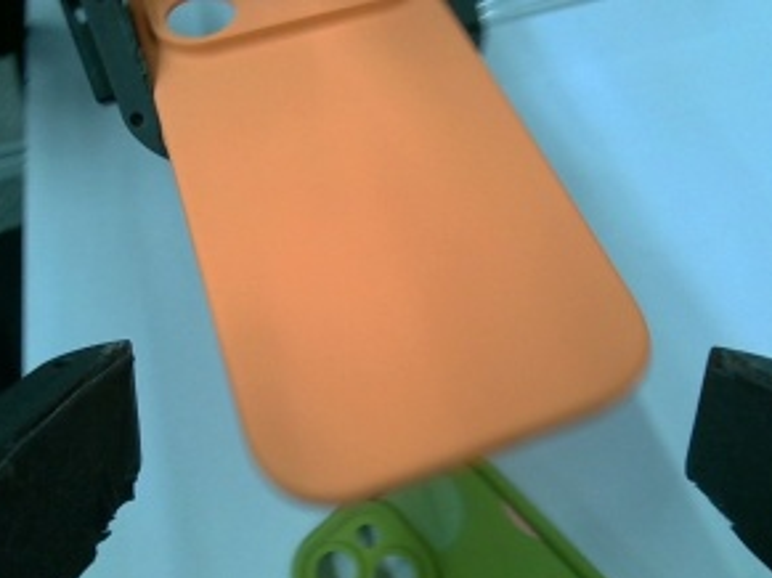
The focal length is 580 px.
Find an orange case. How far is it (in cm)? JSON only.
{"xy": [431, 324], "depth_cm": 11.9}
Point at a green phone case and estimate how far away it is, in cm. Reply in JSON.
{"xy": [439, 560], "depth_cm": 17.9}
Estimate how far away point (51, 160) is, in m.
0.282
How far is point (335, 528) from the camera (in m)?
0.184
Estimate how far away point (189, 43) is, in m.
0.156
